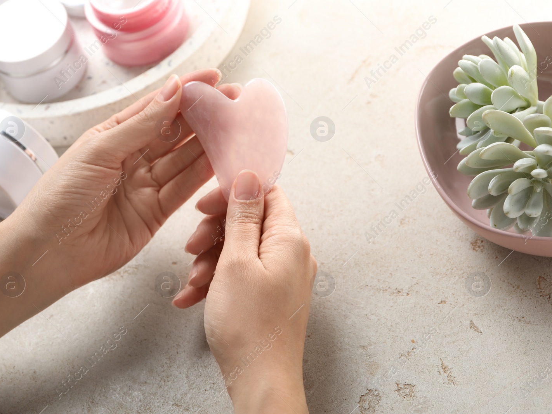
> What is the distance between the camera and the surface at 546,56?
39.2 centimeters
> Estimate the distance from the camera to the pink gua sha tool at 238,130.
39.6 centimeters
> Distance of the pink gua sha tool at 238,130 relative to the green succulent plant at 494,89?
14.5 centimeters
> does the camera sit more than 80 centimeters from the green succulent plant at 494,89
Return a boolean.
false
> Quick one: depth of the surface at 165,160?
43.1 centimeters
> Where along the depth axis is the surface at 181,231, counting from the camera?
44.5 centimeters
> Along the viewing direction, how far away is the surface at 113,254?
41.8 centimeters
> Length of the straight line joining the surface at 181,231 and the surface at 546,56?
25.2 centimeters
